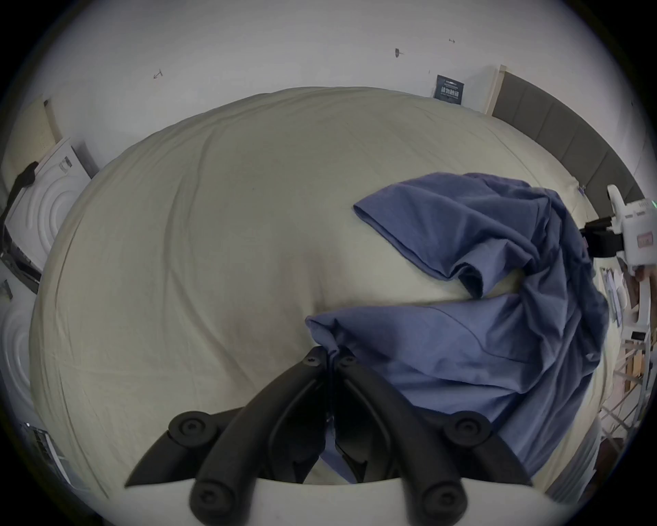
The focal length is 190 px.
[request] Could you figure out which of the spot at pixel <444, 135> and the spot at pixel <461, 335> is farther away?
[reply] spot at pixel <444, 135>
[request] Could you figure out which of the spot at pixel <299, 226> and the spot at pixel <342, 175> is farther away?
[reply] spot at pixel <342, 175>
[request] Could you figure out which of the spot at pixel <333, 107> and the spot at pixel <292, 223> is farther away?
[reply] spot at pixel <333, 107>
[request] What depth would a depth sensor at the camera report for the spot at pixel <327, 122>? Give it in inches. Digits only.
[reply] 10.8
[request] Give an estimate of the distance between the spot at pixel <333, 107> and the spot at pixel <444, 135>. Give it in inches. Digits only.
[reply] 9.2
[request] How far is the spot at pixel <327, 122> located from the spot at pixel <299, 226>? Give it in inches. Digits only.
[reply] 9.5
